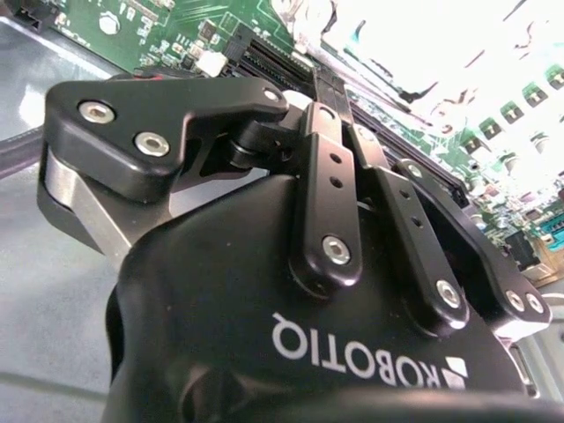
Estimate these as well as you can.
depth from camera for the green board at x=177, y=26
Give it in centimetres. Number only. 13
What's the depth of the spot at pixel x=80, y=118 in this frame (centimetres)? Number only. 8
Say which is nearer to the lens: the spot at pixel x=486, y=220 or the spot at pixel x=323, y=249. spot at pixel x=323, y=249
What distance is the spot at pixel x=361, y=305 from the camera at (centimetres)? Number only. 8
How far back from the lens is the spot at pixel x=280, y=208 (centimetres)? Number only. 9
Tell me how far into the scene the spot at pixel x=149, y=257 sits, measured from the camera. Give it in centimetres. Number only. 7
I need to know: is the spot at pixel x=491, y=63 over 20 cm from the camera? no
